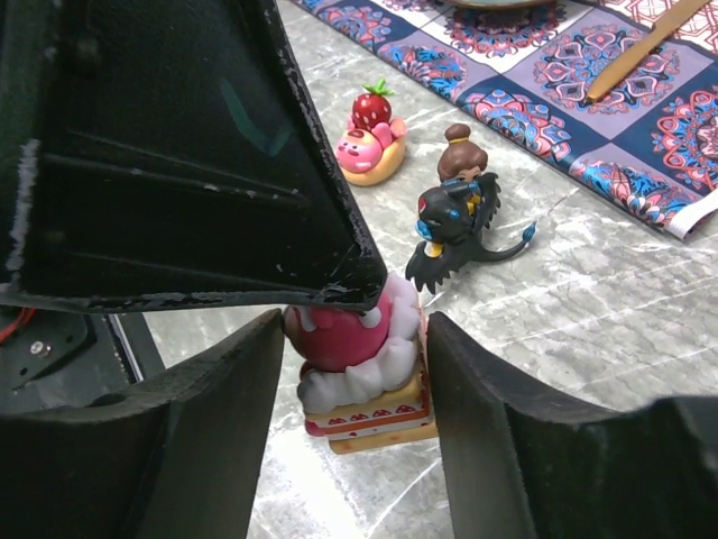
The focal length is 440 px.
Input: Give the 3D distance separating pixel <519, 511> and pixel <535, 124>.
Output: 329 mm.
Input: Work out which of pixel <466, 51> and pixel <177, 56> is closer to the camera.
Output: Pixel <177, 56>.
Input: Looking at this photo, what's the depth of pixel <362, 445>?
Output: 144 mm.
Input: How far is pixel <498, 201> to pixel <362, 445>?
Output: 212 mm.
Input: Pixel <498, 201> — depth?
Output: 304 mm.
